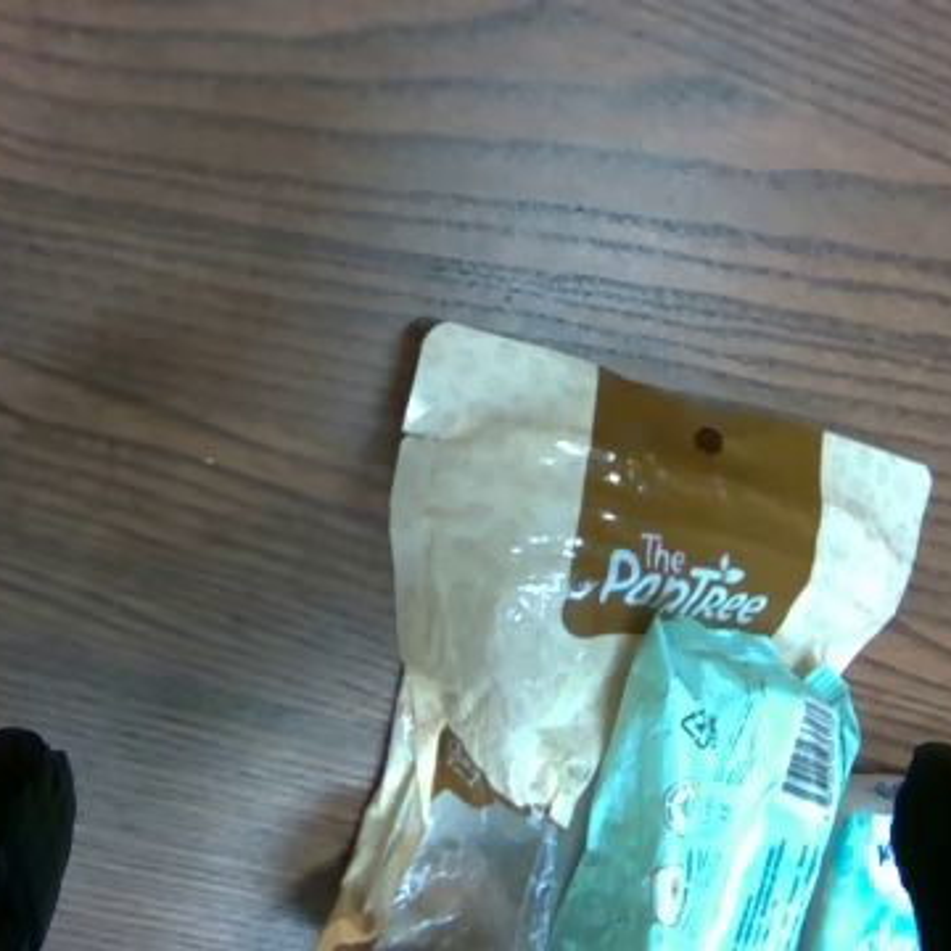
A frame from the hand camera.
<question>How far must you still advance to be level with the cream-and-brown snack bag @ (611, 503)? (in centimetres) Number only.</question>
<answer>10.7</answer>
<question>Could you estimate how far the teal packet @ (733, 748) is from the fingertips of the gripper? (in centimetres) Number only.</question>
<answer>12.6</answer>
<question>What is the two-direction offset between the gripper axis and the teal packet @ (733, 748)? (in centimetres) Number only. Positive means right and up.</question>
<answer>6.1, -7.3</answer>
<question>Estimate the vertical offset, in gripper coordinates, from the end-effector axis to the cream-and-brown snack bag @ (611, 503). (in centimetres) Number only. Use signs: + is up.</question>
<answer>-2.1</answer>
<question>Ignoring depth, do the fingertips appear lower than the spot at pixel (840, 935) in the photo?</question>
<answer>no</answer>
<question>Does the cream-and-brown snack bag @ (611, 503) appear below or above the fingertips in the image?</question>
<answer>above</answer>
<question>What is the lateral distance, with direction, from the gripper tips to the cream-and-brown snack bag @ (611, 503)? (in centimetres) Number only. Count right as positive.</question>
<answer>3.2</answer>
